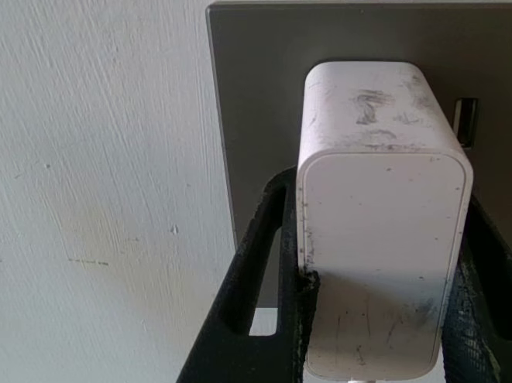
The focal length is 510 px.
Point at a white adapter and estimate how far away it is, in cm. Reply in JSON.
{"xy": [385, 171], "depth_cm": 8.7}
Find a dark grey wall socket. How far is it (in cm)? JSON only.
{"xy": [498, 53], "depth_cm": 12.1}
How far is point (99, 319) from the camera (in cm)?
18.5
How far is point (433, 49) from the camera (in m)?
0.12
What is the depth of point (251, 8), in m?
0.12
